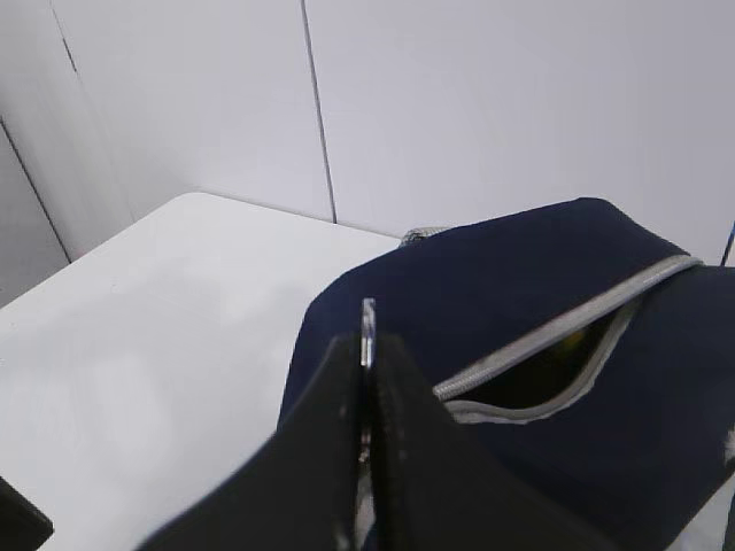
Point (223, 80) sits 67.4 centimetres from the camera.
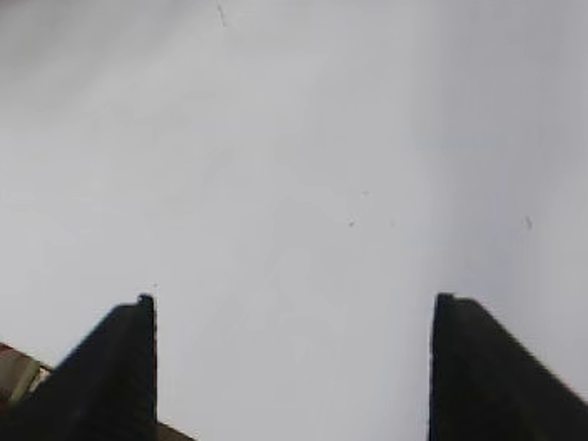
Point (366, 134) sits 44.4 centimetres from the camera.
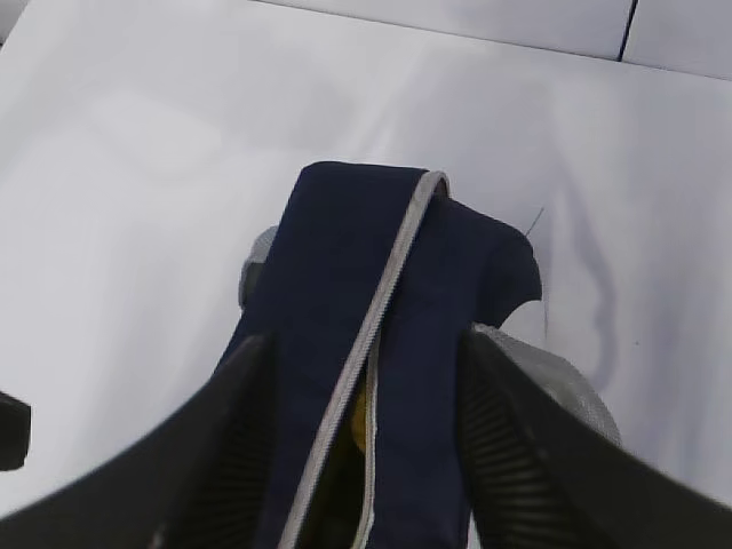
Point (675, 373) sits 38.8 centimetres from the camera.
